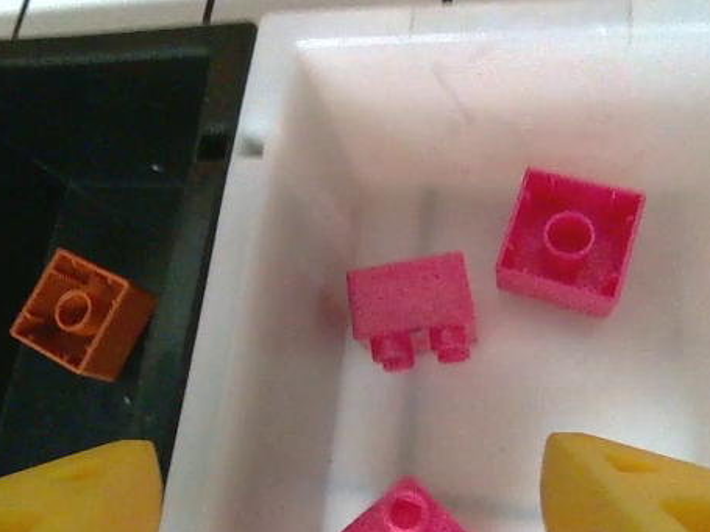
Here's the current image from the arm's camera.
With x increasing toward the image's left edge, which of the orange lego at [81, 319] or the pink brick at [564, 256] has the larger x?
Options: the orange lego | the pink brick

the orange lego

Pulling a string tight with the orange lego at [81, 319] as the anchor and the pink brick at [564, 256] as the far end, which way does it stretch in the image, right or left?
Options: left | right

right

